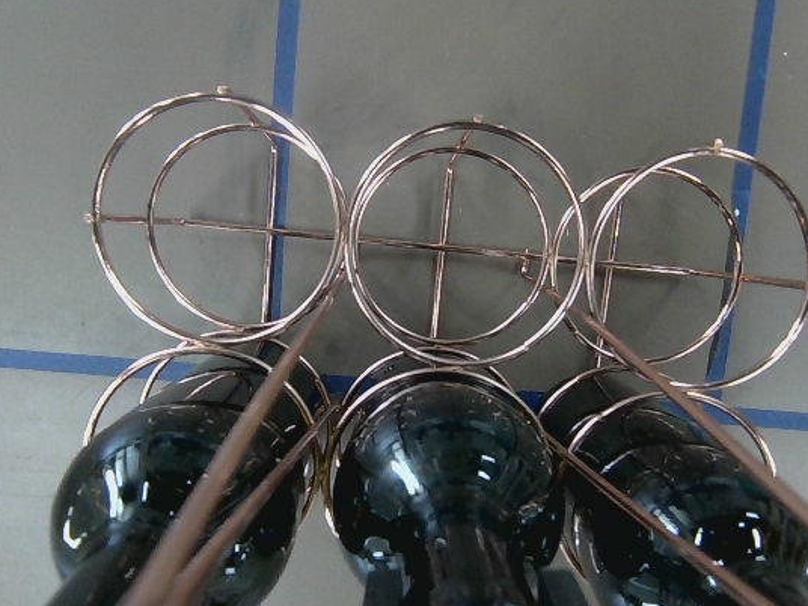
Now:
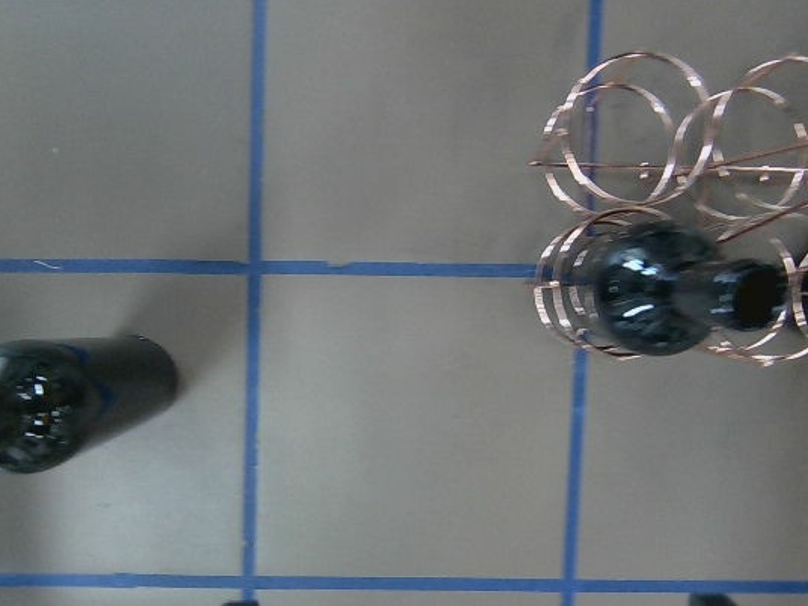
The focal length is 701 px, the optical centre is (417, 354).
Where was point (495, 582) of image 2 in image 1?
out of view
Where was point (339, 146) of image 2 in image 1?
out of view
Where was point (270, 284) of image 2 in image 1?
out of view
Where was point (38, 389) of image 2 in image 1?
out of view
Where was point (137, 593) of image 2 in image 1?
out of view
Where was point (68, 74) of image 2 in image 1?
out of view
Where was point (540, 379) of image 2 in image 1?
hidden
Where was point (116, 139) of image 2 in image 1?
out of view
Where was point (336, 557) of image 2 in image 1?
out of view
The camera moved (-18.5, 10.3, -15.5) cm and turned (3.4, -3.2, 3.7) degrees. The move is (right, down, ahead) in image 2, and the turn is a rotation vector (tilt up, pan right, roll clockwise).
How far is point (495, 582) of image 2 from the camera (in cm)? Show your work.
Same point in image 1: out of view, so can't triangulate
Depth by eye ≈ 54.3 cm
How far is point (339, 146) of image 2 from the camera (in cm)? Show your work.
Same point in image 1: out of view, so can't triangulate
Depth by eye ≈ 51.6 cm
